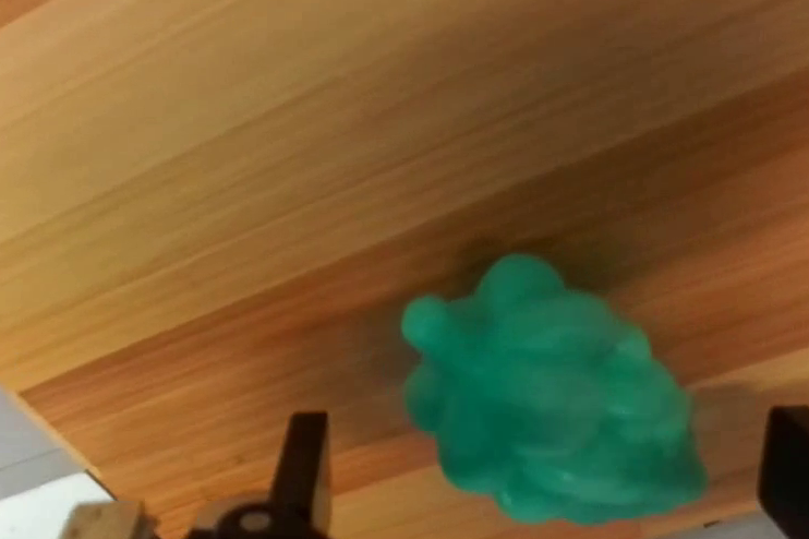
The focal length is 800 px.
the wooden countertop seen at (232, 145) camera distance ... 136 mm
the green grapes span across ... 40 mm
the green grapes range from camera ... 124 mm
